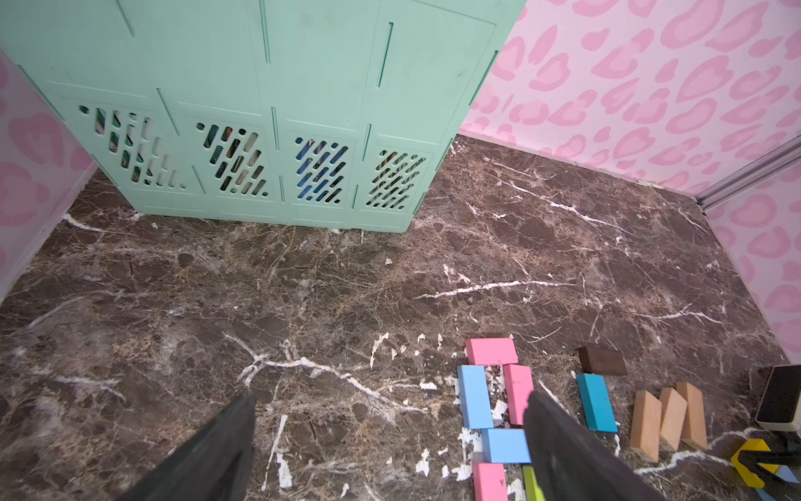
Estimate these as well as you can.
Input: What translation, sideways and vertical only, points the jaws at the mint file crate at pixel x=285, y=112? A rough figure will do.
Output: 9 cm to the left / 8 cm up
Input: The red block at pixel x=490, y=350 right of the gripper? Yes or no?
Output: yes
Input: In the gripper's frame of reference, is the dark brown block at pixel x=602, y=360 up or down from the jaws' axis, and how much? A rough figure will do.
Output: 22 cm down
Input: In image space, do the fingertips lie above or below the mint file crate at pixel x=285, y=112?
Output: below
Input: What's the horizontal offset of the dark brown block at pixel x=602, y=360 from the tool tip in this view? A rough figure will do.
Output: 29 cm to the right
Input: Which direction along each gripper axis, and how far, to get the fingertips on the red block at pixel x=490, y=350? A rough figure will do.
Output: 12 cm to the right / 17 cm down / 19 cm forward
